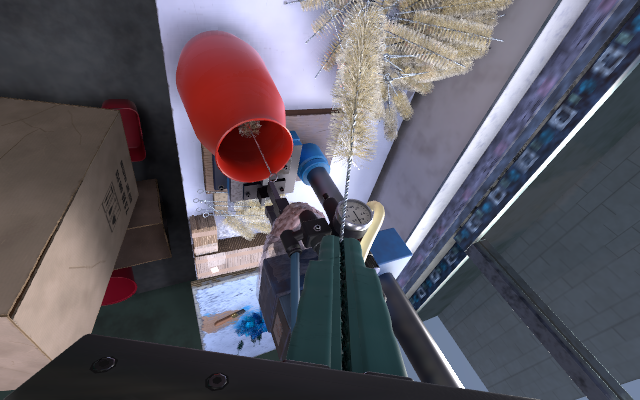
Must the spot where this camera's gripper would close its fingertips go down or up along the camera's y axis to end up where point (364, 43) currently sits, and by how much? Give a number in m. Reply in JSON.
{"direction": "up", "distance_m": 0.164}

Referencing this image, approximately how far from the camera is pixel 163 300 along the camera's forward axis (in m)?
2.17

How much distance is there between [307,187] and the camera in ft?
3.00

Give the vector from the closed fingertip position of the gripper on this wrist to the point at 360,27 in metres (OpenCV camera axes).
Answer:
(0.022, -0.182, 0.061)

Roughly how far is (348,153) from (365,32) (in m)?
0.11

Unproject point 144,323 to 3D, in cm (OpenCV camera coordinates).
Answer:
(-115.0, 80.9, 204.3)

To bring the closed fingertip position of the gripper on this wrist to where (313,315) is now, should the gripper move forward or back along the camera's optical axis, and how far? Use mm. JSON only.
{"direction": "back", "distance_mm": 94}

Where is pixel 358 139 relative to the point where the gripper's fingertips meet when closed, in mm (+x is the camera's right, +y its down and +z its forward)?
(15, -79, 19)

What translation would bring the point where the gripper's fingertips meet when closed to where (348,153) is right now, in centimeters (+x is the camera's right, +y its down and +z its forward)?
(0.7, -6.8, 1.2)

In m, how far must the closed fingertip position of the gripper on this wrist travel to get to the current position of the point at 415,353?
0.35

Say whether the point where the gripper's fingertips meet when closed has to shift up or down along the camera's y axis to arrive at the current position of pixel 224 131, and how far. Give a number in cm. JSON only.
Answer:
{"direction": "up", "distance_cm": 12.1}

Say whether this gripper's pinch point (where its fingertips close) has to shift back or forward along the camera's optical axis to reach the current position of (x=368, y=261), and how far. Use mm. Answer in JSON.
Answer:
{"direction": "forward", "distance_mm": 220}

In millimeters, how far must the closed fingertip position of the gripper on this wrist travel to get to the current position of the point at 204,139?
312

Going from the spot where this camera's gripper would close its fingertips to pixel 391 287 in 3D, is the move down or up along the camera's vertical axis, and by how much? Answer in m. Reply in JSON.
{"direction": "down", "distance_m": 0.113}

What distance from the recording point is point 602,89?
0.54m

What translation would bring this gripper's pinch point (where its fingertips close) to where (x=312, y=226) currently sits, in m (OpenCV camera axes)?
(-0.024, 0.004, 0.254)

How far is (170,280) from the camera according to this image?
87.05 inches

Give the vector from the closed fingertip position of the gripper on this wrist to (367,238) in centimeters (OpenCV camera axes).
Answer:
(5.3, 1.8, 22.6)
